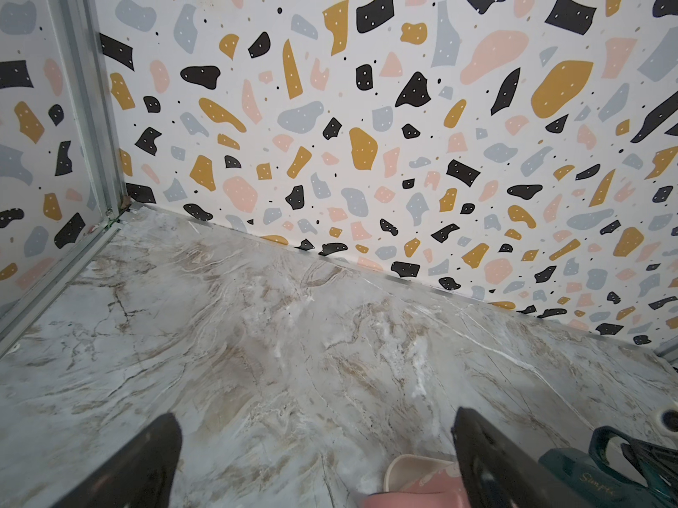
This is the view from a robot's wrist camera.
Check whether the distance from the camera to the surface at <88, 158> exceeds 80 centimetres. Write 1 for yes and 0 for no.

0

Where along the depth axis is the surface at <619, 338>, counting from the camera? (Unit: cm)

roughly 69.6 centimetres

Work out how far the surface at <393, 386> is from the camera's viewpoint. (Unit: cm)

roughly 37.9 centimetres

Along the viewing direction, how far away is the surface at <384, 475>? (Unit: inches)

roughly 11.4 inches

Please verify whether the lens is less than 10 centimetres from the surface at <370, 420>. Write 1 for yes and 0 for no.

0

